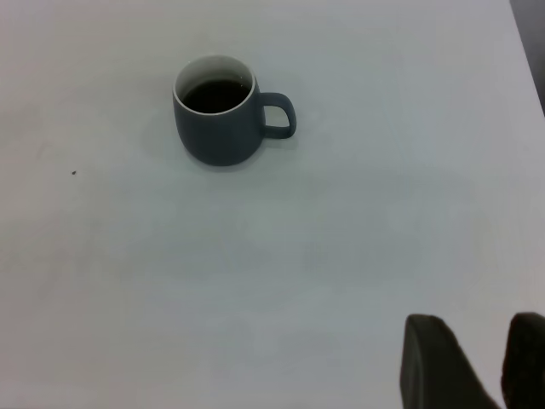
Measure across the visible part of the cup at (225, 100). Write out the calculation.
Physical span ≈ 11.6 cm
Edge pixels: (203, 57), (253, 154)
Span in the image = sqrt((253 - 203)^2 + (154 - 57)^2) = 109 px
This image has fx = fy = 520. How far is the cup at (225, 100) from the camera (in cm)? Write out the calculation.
Depth = focal length * physical span / span in the image = 520 * 11.6 / 109 = 55.3 cm
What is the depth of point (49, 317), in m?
0.499
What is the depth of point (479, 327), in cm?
49.6
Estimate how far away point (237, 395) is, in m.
0.462
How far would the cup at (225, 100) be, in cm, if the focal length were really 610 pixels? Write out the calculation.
Depth = focal length * physical span / span in the image = 610 * 11.6 / 109 = 64.9 cm
